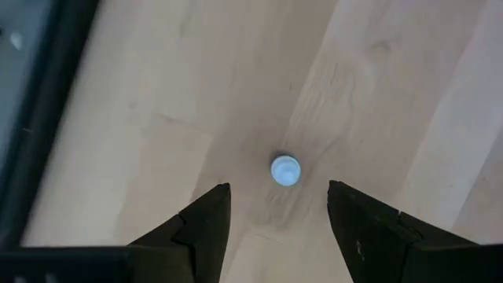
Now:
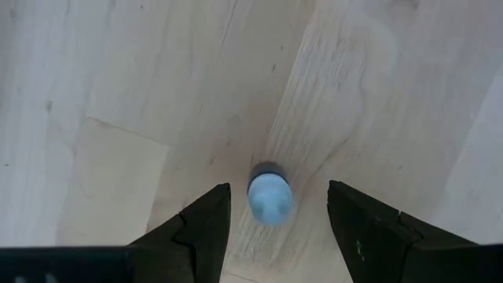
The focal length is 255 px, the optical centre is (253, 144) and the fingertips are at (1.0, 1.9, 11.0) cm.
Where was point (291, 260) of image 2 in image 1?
[297, 220]
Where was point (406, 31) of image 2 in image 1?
[382, 67]
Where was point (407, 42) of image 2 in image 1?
[383, 75]
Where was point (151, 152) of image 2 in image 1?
[199, 140]
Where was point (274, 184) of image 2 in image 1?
[289, 163]
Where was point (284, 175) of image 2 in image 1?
[296, 158]
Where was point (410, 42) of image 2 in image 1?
[385, 75]
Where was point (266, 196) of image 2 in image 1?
[283, 170]
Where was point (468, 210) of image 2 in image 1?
[422, 192]
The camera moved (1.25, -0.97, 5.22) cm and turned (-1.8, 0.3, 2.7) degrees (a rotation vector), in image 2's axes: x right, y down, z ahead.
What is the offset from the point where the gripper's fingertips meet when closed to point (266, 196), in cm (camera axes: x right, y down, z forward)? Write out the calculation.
In image 1: (283, 170)
Lens distortion: small
Corrected for the turn = (283, 170) rotated by (1.8, -0.3, -2.7) degrees = (283, 161)
Parallax in y = 161 − 196 = -35 px
Pixels from centre = 161 − 144 = 17 px
Depth = (focal length × move down − pixels from centre × move ahead) ÷ parallax = (255 × (-0.97) − 17 × 5.22) ÷ (-35) = (-247.35 − 88.74) ÷ (-35) = -336.09 ÷ (-35) = 9.6 cm
Right of the camera = (x − centre x) × depth ÷ focal length = (266 − 253) × 9.6 ÷ 255 = 0.5 cm
Down from the camera = (y − centre y) × depth ÷ focal length = (196 − 144) × 9.6 ÷ 255 = 2.0 cm
From the fingertips = (right, down, depth) − fingertips = (0.5, 2.0, 9.6) − (1.0, 1.9, 11.0) = (-0.5, 0.1, -1.4) cm
Would closing now pinch that exact spot? yes
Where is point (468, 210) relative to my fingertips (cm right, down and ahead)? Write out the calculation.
In image 1: (422, 192)
Lens distortion: small
Corrected for the turn = (422, 192) rotated by (1.8, -0.3, -2.7) degrees = (421, 176)
Parallax in x = 421 − 468 = -47 px
Pixels from centre = 421 − 253 = 168 px
Depth = (focal length × move right − pixels from centre × move ahead) ÷ parallax = (255 × 1.25 − 168 × 5.22) ÷ (-47) = (318.75 − 876.96) ÷ (-47) = -558.21 ÷ (-47) = 11.9 cm
Right of the camera = (x − centre x) × depth ÷ focal length = (468 − 253) × 11.9 ÷ 255 = 10.0 cm
Down from the camera = (y − centre y) × depth ÷ focal length = (210 − 144) × 11.9 ÷ 255 = 3.1 cm
From the fingertips = (right, down, depth) − fingertips = (10.0, 3.1, 11.9) − (1.0, 1.9, 11.0) = (9.0, 1.2, 0.9) cm
Would closing now pinch that exact spot? no
